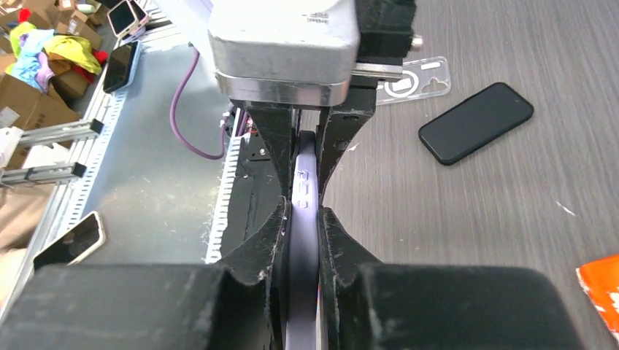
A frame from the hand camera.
How big is the phone at pixel [495, 109] along its longest side (millimeters)?
153 mm
